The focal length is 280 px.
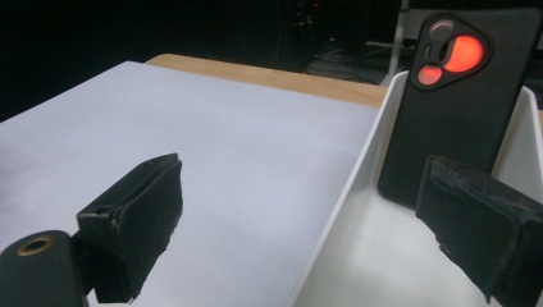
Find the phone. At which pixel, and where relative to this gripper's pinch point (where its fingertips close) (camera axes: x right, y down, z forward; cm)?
(461, 102), offset (14.2, -4.8, 10.6)

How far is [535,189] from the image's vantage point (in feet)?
0.53

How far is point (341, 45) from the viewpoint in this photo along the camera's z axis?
2.10 metres

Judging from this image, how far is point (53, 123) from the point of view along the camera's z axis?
1.418 feet

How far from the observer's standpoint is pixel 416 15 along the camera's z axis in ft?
4.55

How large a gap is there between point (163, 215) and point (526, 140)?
0.24 metres

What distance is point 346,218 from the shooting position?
0.565 feet

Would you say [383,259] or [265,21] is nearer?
[383,259]

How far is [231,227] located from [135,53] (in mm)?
1336

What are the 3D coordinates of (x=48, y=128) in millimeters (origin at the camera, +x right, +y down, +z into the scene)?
(-339, -38, 421)

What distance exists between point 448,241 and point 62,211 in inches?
13.67

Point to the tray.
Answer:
(348,205)

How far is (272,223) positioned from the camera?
0.838 ft

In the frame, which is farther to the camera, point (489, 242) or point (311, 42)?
point (311, 42)

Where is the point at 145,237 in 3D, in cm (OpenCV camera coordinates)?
(-3.3, 2.2, 7.3)

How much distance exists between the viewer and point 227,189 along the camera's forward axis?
0.957 feet

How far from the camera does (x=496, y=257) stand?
2.59 inches

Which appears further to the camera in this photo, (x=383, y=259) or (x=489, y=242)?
(x=383, y=259)

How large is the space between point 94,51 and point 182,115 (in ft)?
3.31
